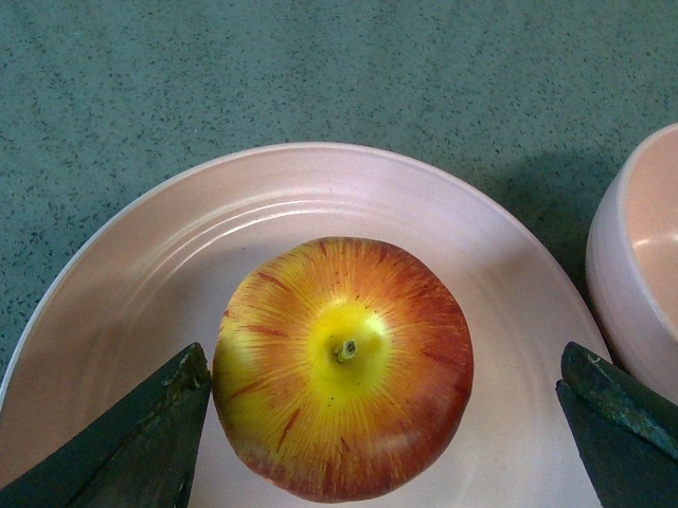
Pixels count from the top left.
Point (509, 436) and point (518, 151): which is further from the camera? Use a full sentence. Of point (509, 436) and point (518, 151), the camera is farther from point (518, 151).
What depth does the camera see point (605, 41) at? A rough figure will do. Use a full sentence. From the viewpoint of this photo, point (605, 41) is 29 cm away.
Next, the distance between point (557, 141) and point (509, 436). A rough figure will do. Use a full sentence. The distance separating point (557, 141) and point (509, 436) is roughly 17 cm.
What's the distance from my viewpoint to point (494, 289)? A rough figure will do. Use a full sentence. The z-distance from the camera to point (494, 289) is 17 cm.
